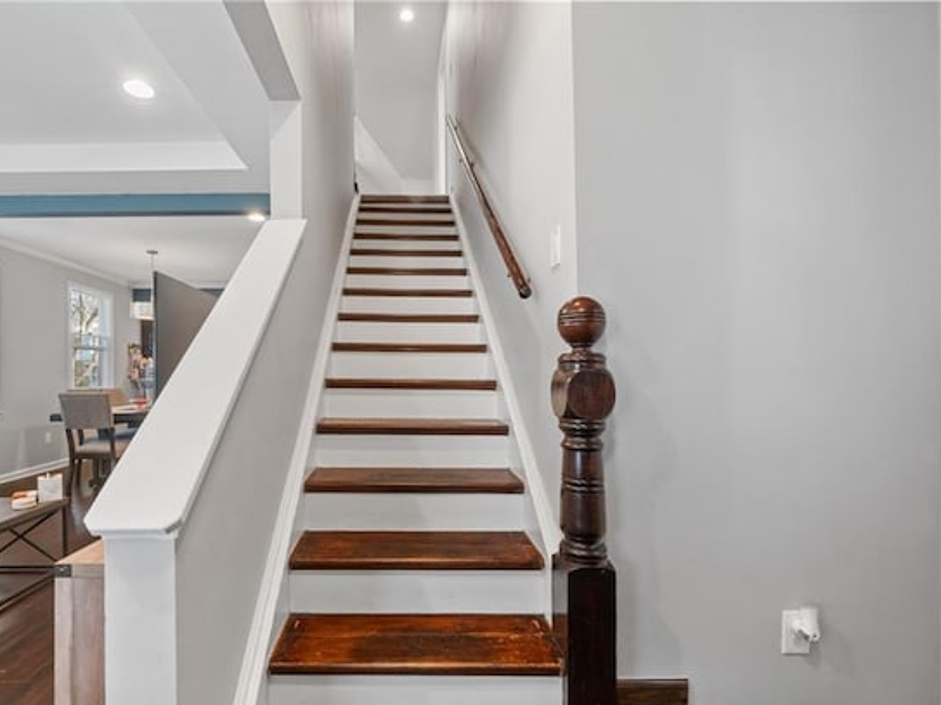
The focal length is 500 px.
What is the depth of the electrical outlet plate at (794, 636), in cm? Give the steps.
Opposite edges: (795, 608), (795, 655)
Physical size ~ 12.2 cm
Size in the image = 655 - 608 = 47 px
Distance from the camera = focal length * physical size / size in the image = 500 * 12.2 / 47 = 129.8 cm
